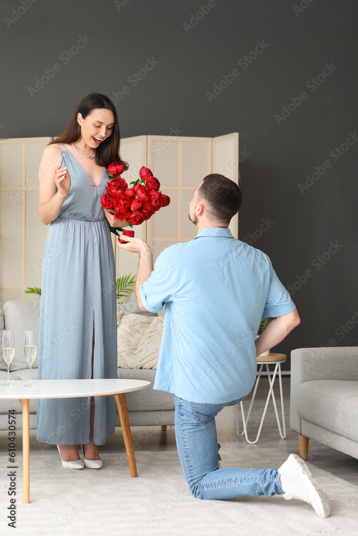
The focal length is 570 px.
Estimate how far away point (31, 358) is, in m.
2.43
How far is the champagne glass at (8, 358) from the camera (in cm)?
243.4
